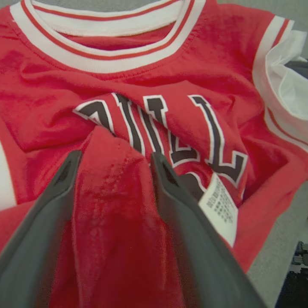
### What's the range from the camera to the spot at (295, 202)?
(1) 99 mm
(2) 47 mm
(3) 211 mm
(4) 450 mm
(3) 211 mm

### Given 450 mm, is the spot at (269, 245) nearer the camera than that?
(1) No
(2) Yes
(2) Yes

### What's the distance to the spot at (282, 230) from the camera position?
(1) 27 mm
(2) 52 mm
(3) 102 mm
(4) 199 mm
(4) 199 mm

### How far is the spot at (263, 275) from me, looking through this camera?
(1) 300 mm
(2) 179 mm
(2) 179 mm

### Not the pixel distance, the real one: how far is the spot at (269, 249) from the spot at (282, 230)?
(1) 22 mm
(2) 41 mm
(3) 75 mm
(1) 22 mm

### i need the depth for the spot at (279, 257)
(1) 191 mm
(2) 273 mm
(1) 191 mm

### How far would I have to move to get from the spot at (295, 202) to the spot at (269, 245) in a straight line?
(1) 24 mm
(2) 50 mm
(2) 50 mm

